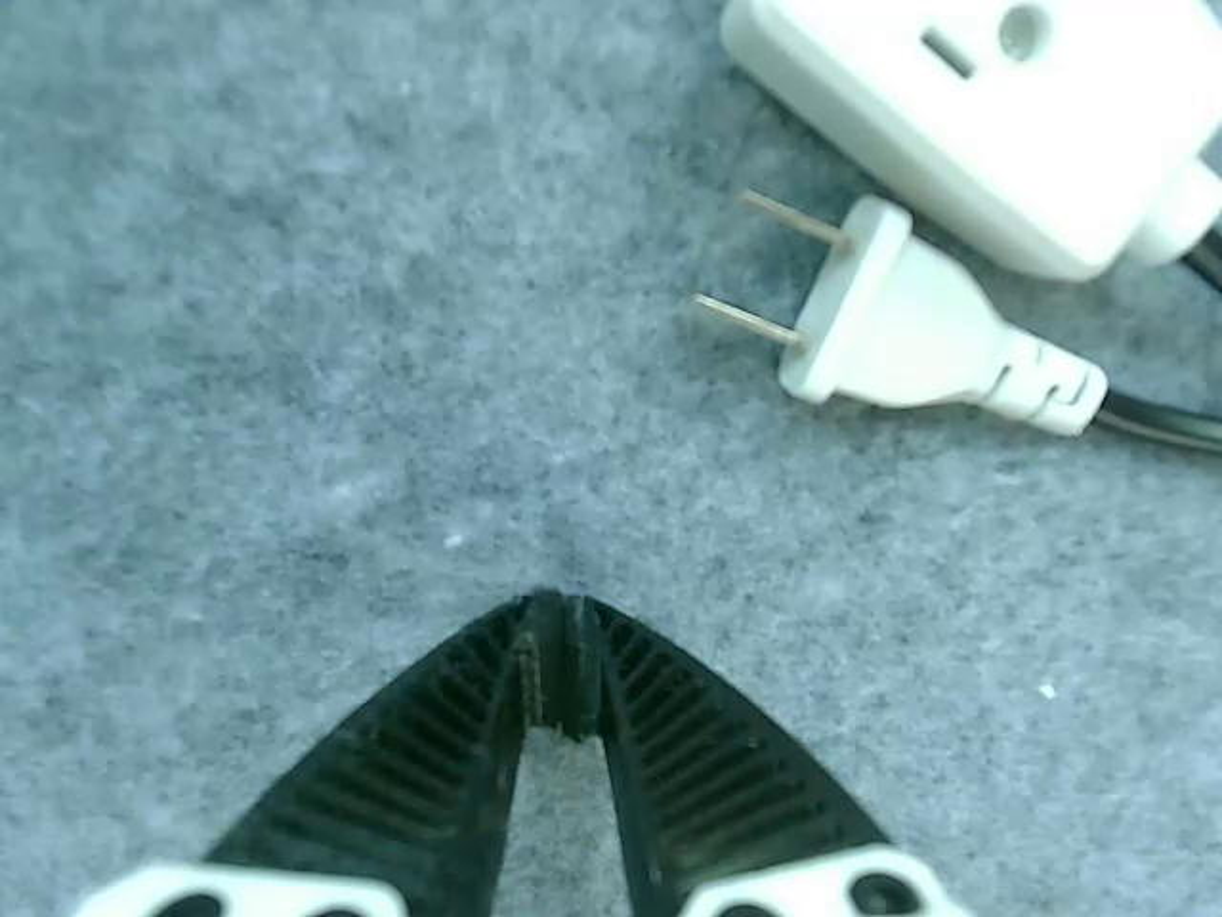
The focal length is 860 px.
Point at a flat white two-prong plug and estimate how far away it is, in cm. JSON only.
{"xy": [900, 335], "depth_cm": 10.1}
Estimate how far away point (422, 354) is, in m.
0.11
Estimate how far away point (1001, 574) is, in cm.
12.1
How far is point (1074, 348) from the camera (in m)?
0.11
